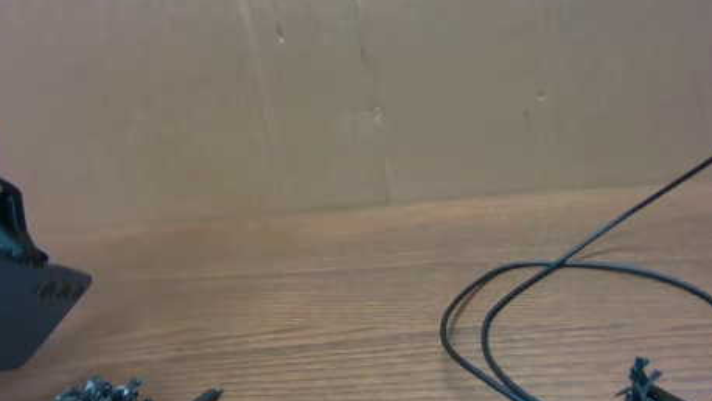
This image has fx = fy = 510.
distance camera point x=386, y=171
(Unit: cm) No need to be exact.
Approximately 65cm.
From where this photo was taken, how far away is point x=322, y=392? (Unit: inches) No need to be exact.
Approximately 14in.
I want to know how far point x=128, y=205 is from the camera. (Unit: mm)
Approximately 780mm.
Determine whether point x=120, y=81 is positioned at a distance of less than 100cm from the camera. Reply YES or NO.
YES.
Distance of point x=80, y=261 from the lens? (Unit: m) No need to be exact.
Approximately 0.69m.
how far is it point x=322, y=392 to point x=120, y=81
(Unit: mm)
Approximately 538mm.
